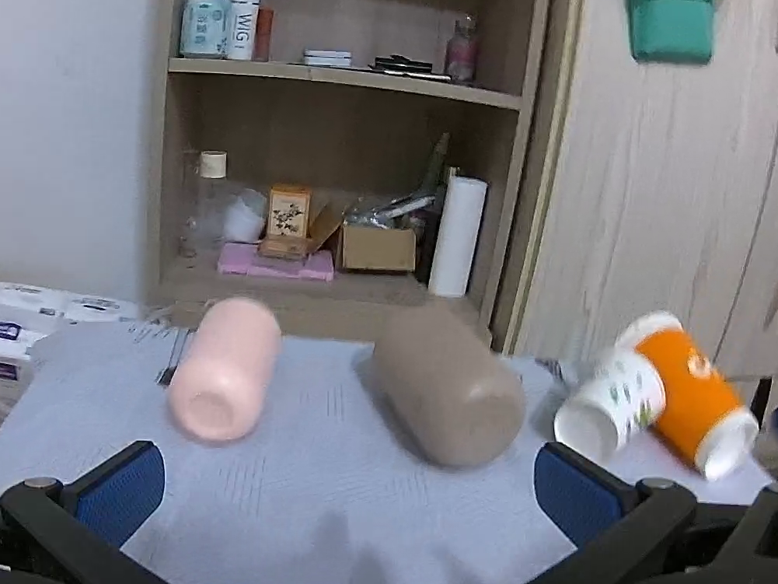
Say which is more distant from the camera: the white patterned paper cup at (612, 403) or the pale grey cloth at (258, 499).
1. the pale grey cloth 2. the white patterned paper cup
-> 2
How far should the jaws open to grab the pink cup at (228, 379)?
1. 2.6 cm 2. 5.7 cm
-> 2
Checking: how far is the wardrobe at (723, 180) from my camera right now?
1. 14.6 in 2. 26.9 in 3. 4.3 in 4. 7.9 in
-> 2
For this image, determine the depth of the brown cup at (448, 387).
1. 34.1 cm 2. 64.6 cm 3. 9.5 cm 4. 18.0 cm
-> 1
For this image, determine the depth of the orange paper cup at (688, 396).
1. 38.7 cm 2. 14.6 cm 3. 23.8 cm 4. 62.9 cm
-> 1
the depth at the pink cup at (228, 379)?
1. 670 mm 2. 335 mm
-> 2
